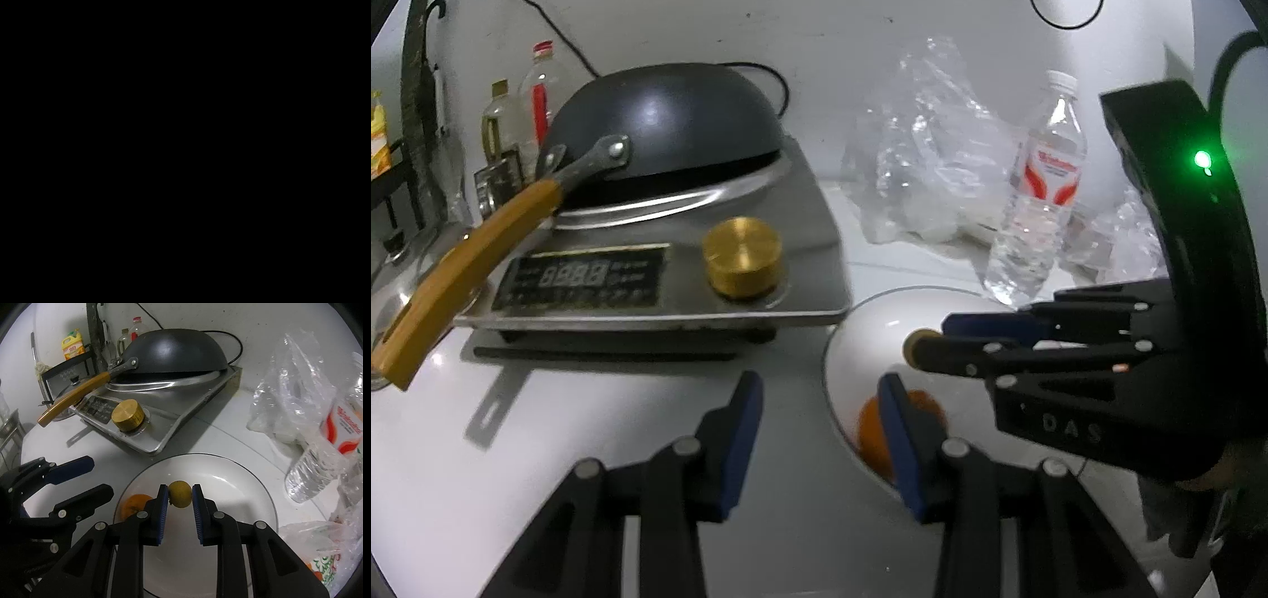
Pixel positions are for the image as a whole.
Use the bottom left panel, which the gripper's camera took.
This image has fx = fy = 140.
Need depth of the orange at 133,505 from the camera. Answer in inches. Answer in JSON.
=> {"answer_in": 4.8}
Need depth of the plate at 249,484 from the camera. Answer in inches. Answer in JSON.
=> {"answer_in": 6.0}
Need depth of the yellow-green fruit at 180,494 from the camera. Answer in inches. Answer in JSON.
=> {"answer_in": 4.7}
